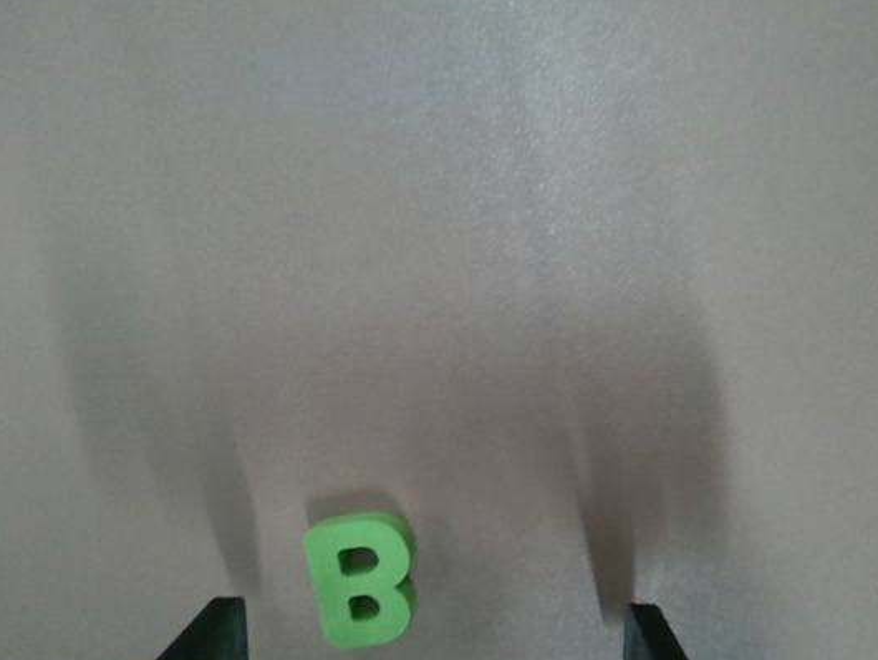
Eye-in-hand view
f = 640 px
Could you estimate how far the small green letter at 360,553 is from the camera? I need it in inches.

Estimated at 6.2 in.

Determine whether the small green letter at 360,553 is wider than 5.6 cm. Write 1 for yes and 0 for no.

0

